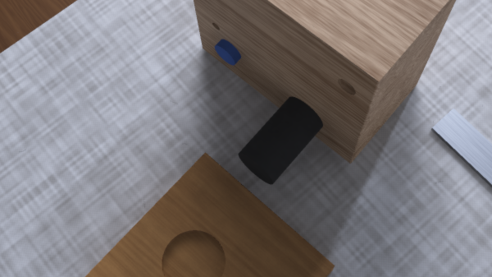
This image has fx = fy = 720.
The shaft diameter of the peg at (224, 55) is 0.7 inches.
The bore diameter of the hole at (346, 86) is 0.5 inches.
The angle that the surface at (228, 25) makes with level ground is 90°.
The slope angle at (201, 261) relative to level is 0°.
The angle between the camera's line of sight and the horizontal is 70°.
